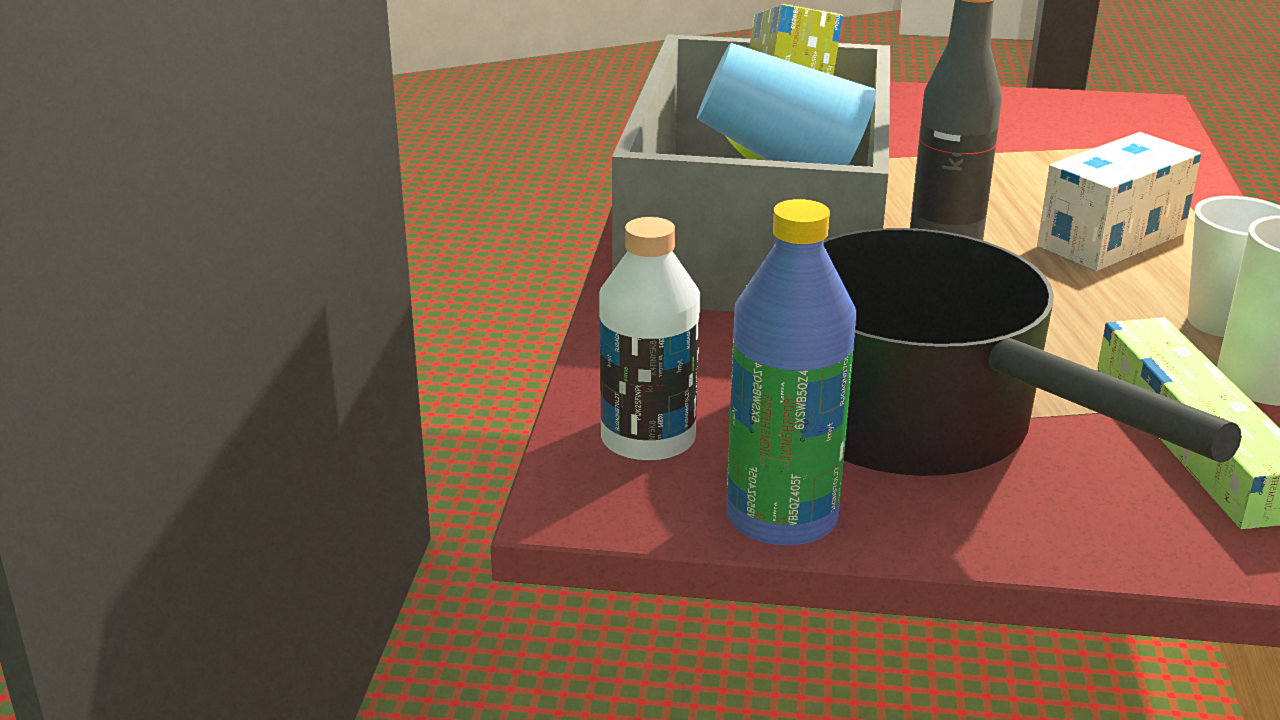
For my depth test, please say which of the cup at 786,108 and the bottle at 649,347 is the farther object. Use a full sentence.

Between the cup at 786,108 and the bottle at 649,347, the object deeper in the scene is the cup.

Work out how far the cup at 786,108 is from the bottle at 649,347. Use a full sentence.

The estimated distance from the bottle at 649,347 to the cup at 786,108 is 27.4 centimeters.

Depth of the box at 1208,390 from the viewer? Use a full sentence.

Along the camera's viewing axis, the box at 1208,390 is 93.9 centimeters out.

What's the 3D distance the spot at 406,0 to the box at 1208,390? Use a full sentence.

The segment joining the spot at 406,0 and the box at 1208,390 has a length of 295.6 centimeters.

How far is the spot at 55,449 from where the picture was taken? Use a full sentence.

Seen from the camera, the spot at 55,449 lies at a depth of 95.7 centimeters.

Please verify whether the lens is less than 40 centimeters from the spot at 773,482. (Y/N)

N

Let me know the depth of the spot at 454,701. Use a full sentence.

The spot at 454,701 is at a depth of 171.0 centimeters.

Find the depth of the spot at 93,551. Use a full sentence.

The distance between the lens and the spot at 93,551 is 101.9 centimeters.

